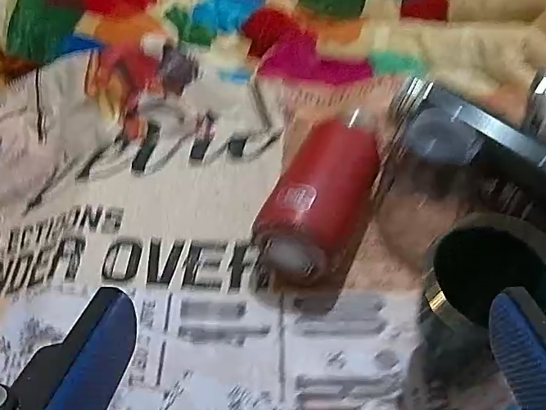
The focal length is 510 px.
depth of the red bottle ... 11.6 in
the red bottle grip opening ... 2.2 in
